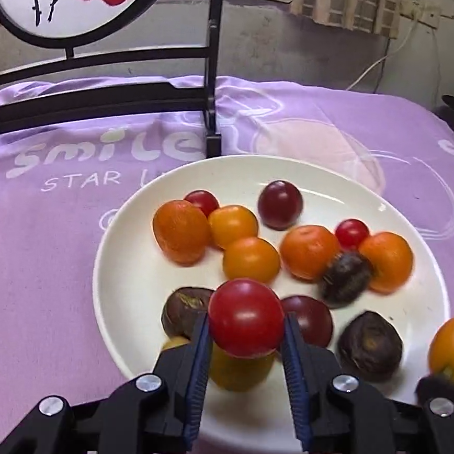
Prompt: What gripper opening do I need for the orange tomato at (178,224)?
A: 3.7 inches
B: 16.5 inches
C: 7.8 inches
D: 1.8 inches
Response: D: 1.8 inches

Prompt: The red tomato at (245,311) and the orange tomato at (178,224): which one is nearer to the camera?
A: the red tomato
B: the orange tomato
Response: A: the red tomato

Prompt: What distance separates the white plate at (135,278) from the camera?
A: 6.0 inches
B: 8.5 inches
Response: B: 8.5 inches

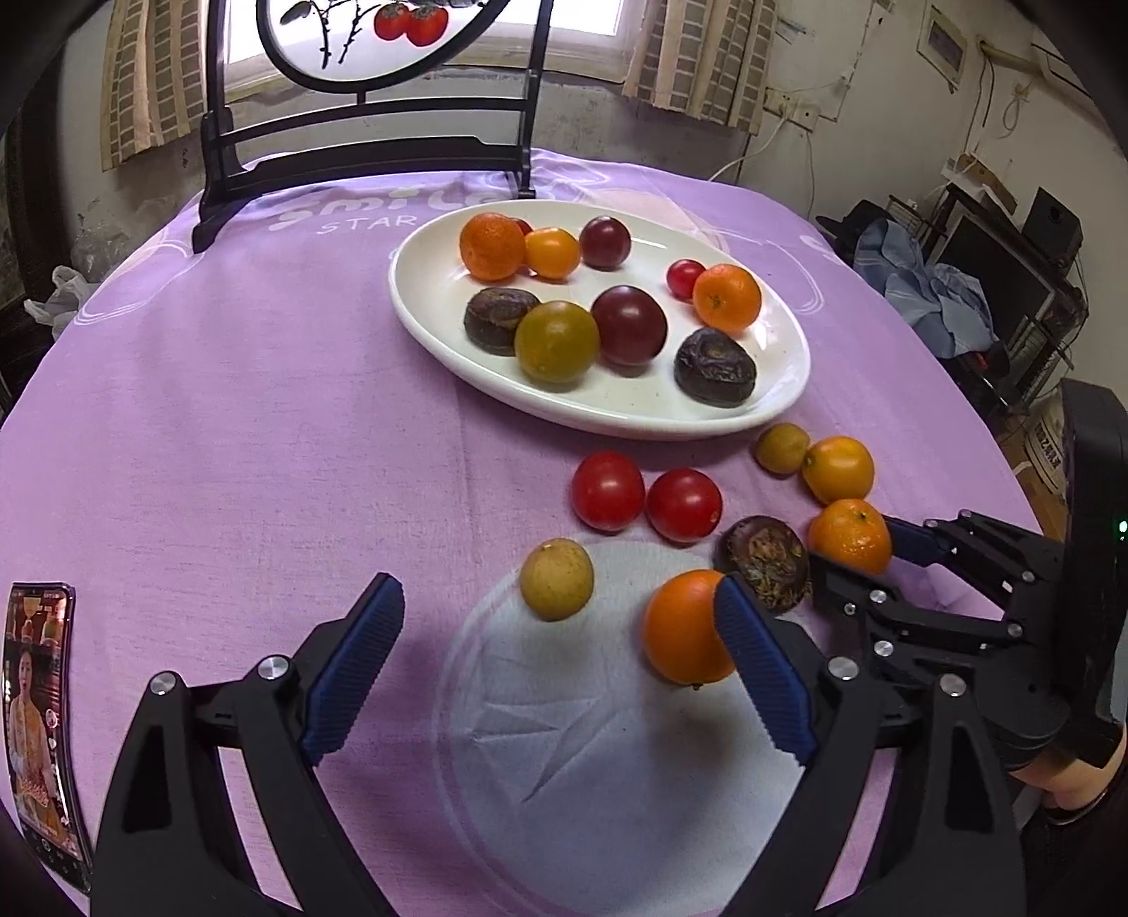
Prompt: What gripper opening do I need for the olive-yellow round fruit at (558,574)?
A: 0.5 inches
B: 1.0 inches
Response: B: 1.0 inches

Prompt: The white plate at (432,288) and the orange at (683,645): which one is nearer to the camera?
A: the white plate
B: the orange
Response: B: the orange

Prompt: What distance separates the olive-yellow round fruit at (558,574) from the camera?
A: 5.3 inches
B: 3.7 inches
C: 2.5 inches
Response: A: 5.3 inches

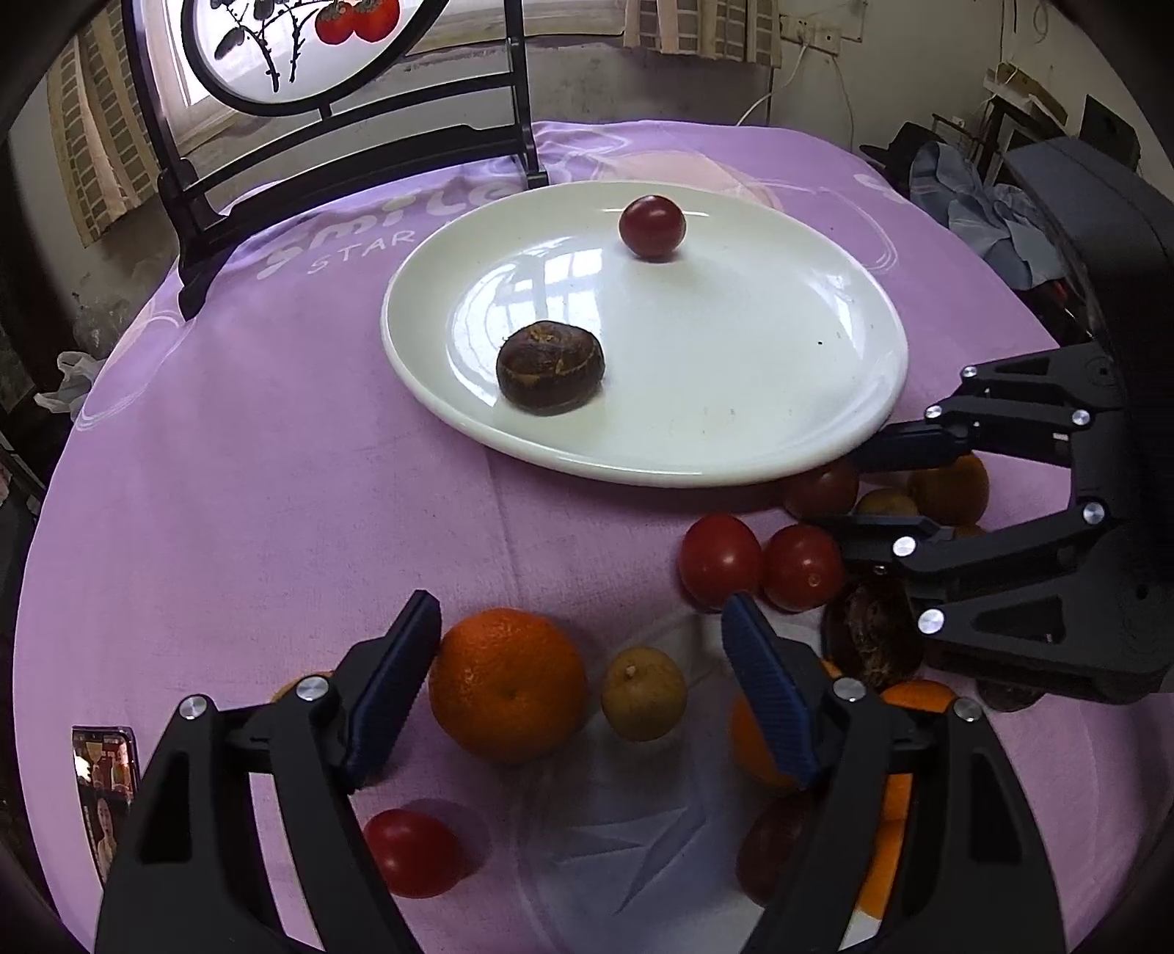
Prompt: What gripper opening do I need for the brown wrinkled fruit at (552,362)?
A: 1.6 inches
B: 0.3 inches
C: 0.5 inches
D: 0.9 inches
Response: A: 1.6 inches

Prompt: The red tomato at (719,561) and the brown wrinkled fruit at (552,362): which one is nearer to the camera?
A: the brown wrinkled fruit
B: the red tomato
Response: B: the red tomato

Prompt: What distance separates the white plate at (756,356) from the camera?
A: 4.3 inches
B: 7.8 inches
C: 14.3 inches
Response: B: 7.8 inches

